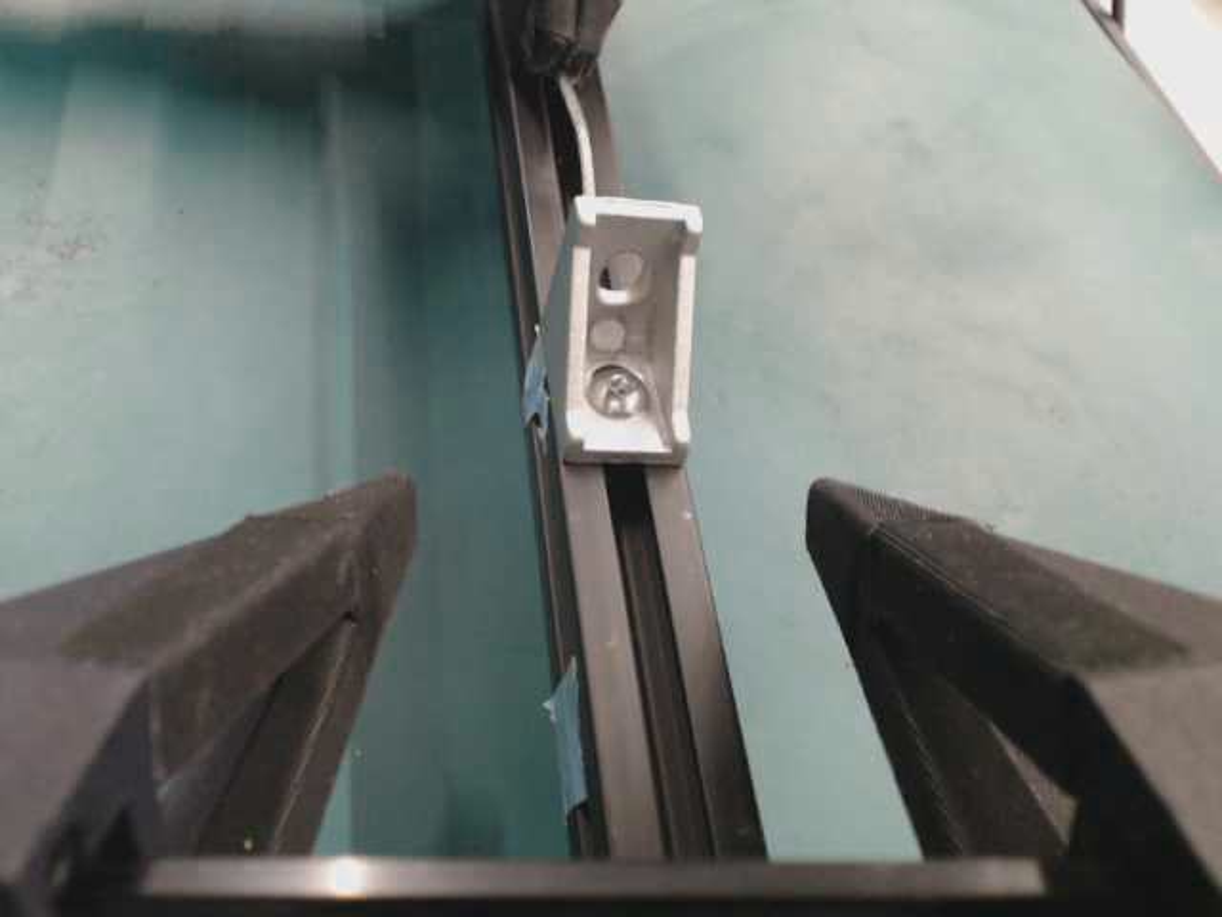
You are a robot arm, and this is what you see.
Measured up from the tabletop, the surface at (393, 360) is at 0.0 cm.
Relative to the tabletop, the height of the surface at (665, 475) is 3.6 cm.
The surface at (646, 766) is 3.6 cm above the tabletop.
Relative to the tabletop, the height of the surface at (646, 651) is 3.2 cm.
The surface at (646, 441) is 4.0 cm above the tabletop.
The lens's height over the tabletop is 17.0 cm.
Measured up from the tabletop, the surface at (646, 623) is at 3.2 cm.
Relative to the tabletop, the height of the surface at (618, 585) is 3.6 cm.
